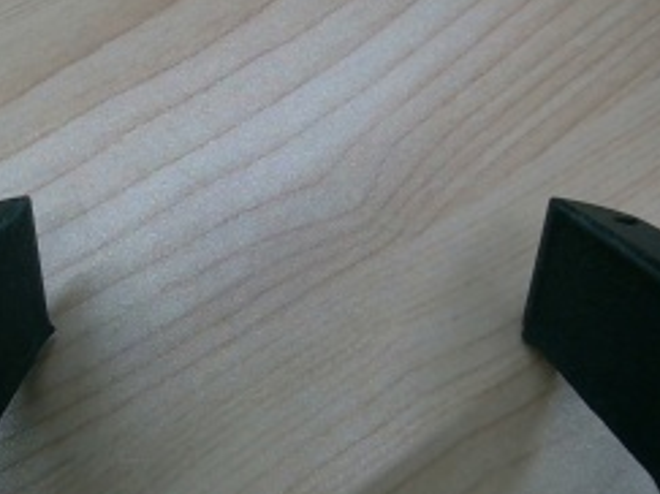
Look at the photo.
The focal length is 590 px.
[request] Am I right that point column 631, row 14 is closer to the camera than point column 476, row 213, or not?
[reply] No.
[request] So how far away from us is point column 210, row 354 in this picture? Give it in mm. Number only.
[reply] 98
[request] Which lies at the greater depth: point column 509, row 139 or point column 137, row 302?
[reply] point column 509, row 139
